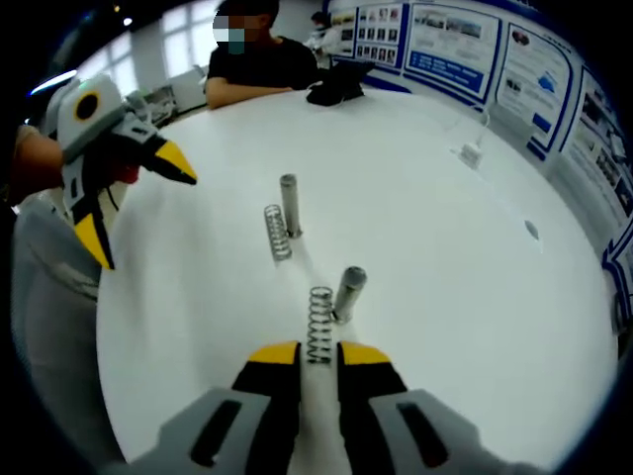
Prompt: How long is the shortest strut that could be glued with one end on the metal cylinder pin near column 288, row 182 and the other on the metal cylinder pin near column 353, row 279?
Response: 72 millimetres

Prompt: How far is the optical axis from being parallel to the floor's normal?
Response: 38°

